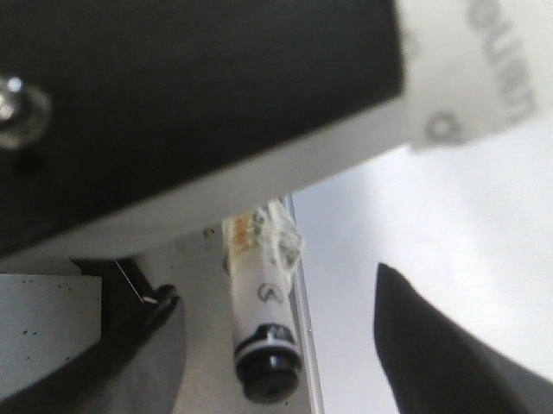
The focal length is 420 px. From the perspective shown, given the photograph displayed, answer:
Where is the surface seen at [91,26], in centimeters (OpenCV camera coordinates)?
(-2.0, -1.9, 4.8)

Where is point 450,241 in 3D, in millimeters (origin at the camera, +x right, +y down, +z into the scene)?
(139, 35, 337)

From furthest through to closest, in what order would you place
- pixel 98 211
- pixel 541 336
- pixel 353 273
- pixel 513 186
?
pixel 353 273, pixel 513 186, pixel 541 336, pixel 98 211

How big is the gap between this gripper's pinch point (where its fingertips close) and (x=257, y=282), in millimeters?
11

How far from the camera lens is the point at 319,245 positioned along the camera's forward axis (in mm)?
456

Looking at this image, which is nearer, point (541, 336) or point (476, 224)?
point (541, 336)

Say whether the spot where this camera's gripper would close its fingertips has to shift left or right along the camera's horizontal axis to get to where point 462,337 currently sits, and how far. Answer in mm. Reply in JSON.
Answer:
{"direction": "right", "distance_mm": 34}

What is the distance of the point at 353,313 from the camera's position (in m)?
0.41

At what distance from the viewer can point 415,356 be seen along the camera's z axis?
8.9 centimetres

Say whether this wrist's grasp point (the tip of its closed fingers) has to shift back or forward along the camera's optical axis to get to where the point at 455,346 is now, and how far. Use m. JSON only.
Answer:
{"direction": "back", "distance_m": 0.037}

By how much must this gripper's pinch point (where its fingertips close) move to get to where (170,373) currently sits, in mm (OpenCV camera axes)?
(-27, 10, -15)

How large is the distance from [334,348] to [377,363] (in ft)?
0.17

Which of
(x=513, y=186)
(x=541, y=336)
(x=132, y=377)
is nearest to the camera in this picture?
(x=132, y=377)

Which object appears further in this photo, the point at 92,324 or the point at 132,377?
the point at 92,324

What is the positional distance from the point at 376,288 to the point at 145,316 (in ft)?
0.24

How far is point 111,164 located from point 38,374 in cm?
76.2

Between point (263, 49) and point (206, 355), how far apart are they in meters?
1.14

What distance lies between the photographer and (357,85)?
51mm

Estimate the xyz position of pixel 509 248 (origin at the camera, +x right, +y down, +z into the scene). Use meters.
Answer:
(0.166, 0.037, 0.303)

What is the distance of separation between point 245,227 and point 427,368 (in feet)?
0.24

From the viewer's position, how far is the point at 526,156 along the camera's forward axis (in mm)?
299

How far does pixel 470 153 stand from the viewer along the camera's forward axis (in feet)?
1.09

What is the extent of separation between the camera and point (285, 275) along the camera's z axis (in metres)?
0.13

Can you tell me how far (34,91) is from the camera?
0.155 ft

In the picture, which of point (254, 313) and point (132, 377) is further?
point (254, 313)

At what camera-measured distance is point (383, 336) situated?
0.11 m

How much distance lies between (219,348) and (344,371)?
756 millimetres
